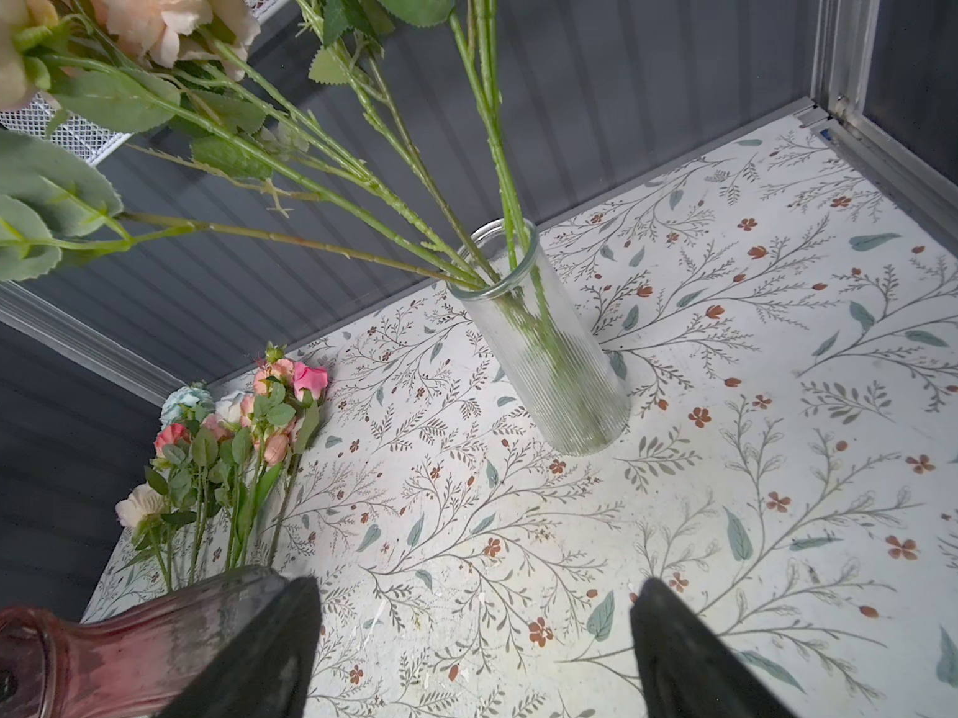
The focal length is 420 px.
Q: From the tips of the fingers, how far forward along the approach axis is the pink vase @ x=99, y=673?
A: 9.4 cm.
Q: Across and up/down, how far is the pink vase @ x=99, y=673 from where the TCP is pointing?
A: Left: 23.8 cm; down: 19.8 cm.
